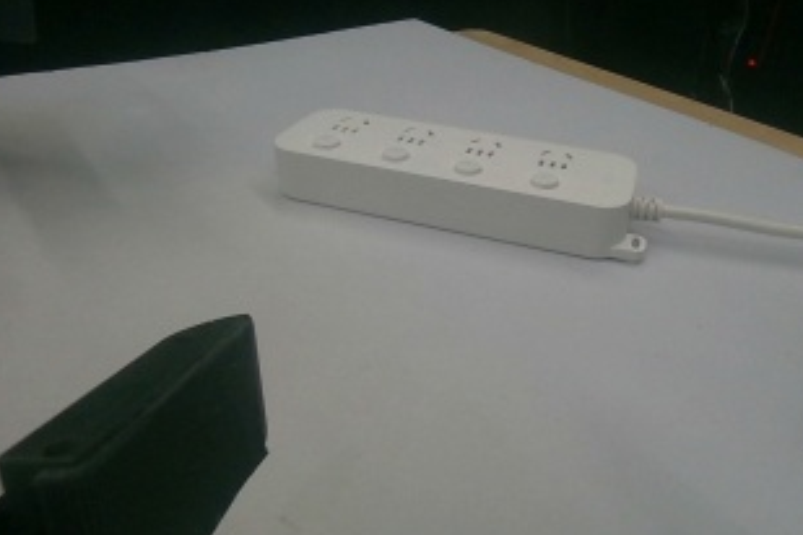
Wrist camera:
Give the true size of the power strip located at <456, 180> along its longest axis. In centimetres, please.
19.2 cm
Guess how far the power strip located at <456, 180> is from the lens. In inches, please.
11.6 in
